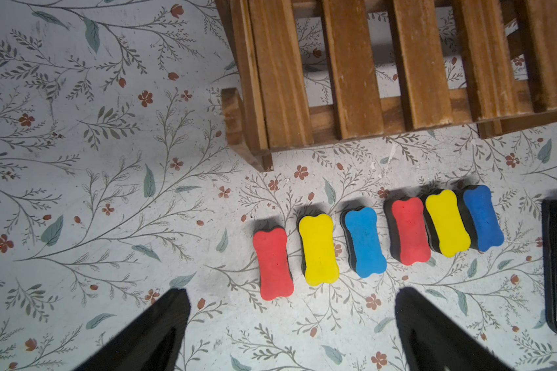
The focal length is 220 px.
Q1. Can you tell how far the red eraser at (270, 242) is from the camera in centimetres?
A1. about 23.6 centimeters

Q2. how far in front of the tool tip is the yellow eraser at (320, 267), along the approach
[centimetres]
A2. about 10.8 centimeters

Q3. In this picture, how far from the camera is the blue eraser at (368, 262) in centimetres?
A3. about 24.3 centimeters

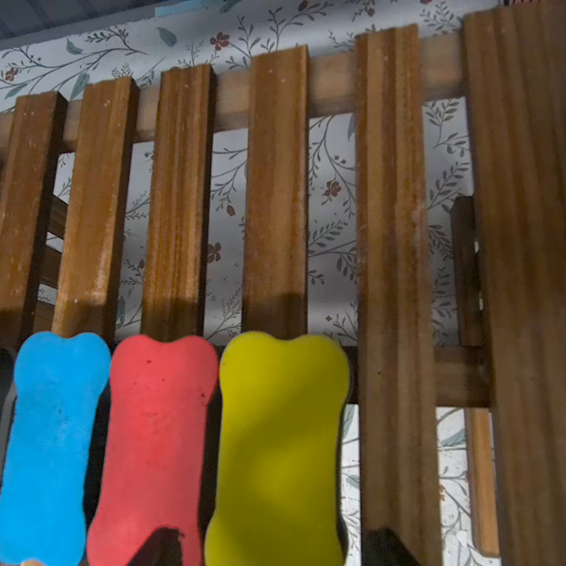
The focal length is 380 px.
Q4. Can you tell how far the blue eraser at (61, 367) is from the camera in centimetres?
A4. about 13.3 centimeters

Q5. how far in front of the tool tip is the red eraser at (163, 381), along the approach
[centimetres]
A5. about 4.0 centimeters

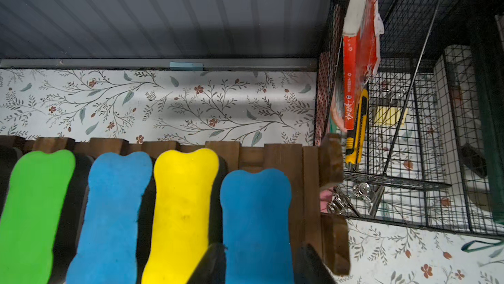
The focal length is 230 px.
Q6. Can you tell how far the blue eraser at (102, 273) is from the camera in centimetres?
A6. about 11.7 centimeters

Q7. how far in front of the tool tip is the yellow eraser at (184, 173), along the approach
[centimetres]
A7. about 4.2 centimeters

